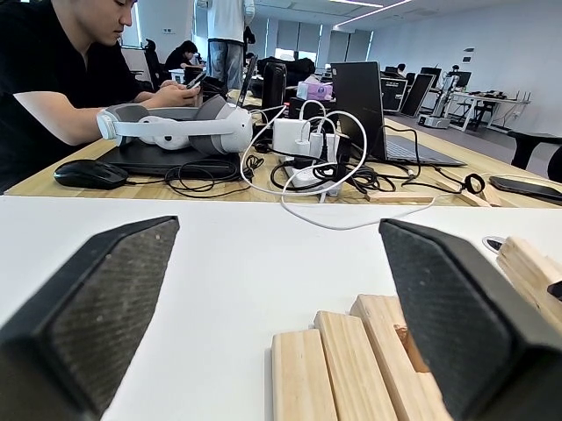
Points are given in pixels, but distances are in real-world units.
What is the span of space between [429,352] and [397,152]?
2.603 ft

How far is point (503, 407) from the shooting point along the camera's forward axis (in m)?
0.05

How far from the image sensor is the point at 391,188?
56.0 centimetres

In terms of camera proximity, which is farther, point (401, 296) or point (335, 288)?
point (335, 288)

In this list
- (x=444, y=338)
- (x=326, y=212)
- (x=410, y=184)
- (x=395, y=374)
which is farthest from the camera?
(x=410, y=184)

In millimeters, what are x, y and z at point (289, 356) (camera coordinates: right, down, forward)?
(7, 96, 182)

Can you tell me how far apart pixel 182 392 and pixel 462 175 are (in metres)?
0.76

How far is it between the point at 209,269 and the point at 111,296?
22.0 cm

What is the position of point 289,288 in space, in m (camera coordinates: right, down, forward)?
(0.010, 0.071, 0.264)

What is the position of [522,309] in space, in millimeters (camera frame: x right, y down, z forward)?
(45, 17, 49)

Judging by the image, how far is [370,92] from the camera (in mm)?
673

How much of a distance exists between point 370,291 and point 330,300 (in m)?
0.05

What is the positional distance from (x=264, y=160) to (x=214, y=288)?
41.6 centimetres

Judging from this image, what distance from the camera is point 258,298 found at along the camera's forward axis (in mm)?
247

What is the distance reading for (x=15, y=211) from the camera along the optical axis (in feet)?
1.06

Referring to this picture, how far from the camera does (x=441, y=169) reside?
706 mm

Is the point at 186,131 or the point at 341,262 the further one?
the point at 186,131

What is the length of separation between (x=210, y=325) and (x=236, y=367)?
4.2 cm

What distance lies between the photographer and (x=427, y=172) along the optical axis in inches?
26.45

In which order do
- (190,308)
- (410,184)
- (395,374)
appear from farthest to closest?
(410,184) > (190,308) > (395,374)

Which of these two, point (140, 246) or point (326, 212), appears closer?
point (140, 246)

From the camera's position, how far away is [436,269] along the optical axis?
0.07 m

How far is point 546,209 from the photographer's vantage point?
506 millimetres
